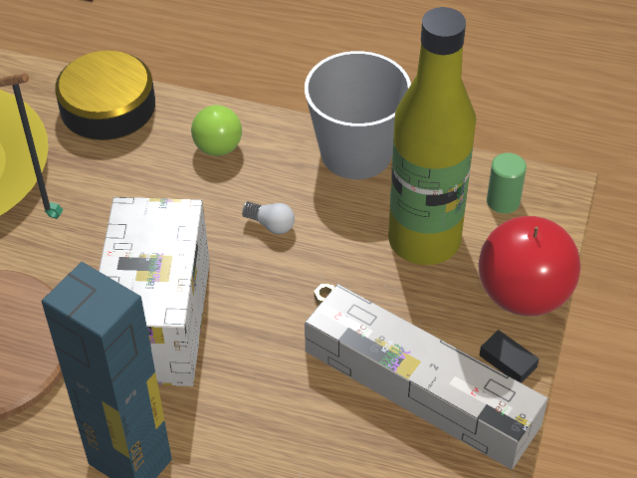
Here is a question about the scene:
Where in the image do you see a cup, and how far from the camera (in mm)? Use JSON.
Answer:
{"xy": [355, 101], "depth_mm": 1118}

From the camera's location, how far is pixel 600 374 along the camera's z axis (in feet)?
6.153

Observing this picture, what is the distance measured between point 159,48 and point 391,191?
1.387m

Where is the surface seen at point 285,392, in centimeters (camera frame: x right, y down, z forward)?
(-2.5, 11.5, 96.8)

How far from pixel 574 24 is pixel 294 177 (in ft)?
4.539

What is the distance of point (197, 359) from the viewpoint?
98.7 centimetres

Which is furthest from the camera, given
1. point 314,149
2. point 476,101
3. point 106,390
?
point 476,101

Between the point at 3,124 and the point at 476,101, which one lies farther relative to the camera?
the point at 476,101

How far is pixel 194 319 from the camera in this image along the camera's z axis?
965mm

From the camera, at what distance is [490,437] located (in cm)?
91.2

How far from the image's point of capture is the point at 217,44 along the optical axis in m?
2.327

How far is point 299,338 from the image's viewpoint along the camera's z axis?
3.278 feet

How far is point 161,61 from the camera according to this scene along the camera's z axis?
230.0 centimetres

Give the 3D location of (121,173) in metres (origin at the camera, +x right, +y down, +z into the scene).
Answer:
(-0.168, -0.056, 1.109)

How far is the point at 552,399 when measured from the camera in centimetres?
184.9

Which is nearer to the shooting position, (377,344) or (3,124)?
(377,344)

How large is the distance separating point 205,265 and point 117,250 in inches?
3.47

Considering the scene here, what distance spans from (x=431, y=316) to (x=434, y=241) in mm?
59
